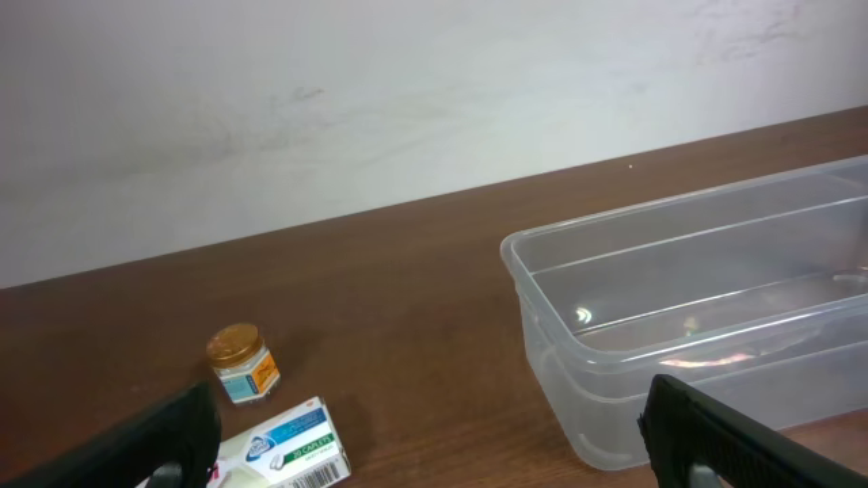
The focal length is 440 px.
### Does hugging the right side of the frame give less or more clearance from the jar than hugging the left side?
More.

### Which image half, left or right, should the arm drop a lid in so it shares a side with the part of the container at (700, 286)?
Right.

